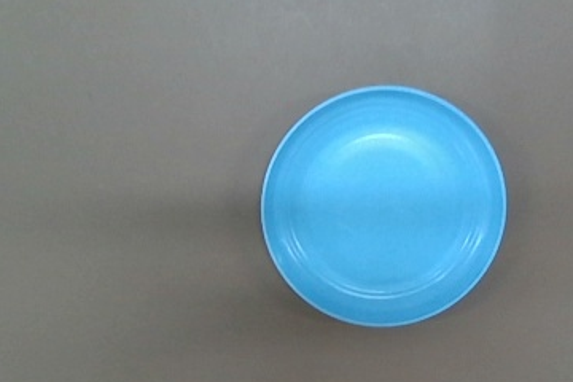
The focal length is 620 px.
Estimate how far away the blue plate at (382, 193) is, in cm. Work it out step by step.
Physical size ≈ 19.7 cm
Edges: (261, 206), (505, 206)
Apparent size = 505 - 261 = 244 px
Distance = focal length × physical size / apparent size = 620 × 19.7 / 244 = 50.1 cm
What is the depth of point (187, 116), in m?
0.500
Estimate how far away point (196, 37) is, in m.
0.488
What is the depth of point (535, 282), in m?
0.540
